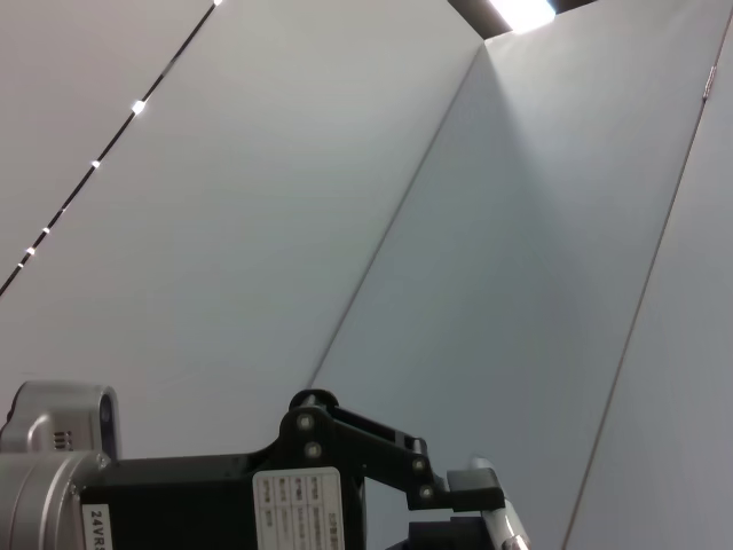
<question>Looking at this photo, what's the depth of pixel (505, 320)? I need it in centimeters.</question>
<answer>72 cm.</answer>
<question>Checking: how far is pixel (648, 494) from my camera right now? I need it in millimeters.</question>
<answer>518 mm.</answer>
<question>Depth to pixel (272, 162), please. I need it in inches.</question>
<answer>34 in.</answer>
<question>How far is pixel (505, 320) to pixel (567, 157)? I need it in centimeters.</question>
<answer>21 cm.</answer>
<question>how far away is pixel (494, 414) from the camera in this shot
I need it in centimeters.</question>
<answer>66 cm.</answer>
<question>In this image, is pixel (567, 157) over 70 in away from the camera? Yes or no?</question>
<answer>No.</answer>
